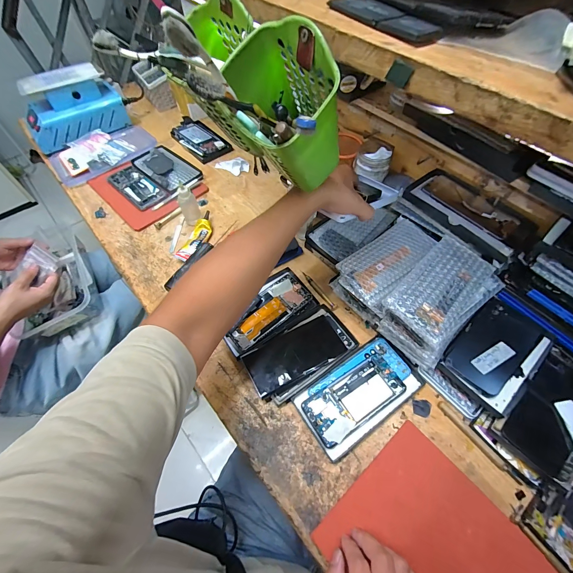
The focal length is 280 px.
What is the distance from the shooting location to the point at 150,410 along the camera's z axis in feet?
0.730

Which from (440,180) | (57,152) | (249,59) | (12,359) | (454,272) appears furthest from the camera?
(57,152)

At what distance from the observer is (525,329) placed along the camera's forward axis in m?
0.448

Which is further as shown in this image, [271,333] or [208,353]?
[271,333]

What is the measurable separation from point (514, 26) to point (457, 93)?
0.244 feet

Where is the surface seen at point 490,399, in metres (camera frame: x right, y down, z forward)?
(0.297, 0.164, 0.413)

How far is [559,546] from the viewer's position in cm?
34.4

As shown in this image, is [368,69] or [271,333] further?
[271,333]

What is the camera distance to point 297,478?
385 millimetres

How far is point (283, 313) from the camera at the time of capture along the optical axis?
1.654ft

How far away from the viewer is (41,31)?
1031mm

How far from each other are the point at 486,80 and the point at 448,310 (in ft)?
0.994

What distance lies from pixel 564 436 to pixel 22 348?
3.089 ft

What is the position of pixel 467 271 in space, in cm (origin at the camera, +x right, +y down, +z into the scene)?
(27.2, -2.3, 42.8)

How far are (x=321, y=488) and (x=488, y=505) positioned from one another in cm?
21.6

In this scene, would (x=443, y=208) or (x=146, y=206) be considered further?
(x=146, y=206)

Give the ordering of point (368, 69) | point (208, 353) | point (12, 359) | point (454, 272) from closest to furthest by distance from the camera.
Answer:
point (368, 69)
point (208, 353)
point (454, 272)
point (12, 359)

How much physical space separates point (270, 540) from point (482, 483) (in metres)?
0.328

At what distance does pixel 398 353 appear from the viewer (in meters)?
0.465

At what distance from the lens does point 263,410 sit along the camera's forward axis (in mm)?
431

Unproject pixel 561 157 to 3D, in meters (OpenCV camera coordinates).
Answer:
(0.146, -0.068, 0.150)

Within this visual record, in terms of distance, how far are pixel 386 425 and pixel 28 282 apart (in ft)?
2.259

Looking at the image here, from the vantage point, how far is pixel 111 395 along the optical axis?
8.62 inches
